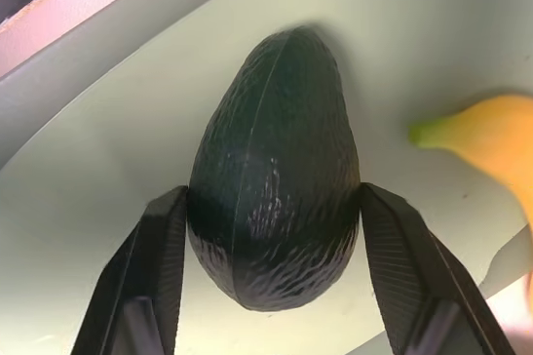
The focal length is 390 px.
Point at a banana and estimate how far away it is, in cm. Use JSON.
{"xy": [507, 135], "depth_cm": 15.9}
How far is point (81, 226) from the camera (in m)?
0.16
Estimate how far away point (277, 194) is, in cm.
10.3
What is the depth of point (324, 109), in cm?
11.1
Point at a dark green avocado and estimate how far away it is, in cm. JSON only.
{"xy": [273, 194], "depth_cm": 10.3}
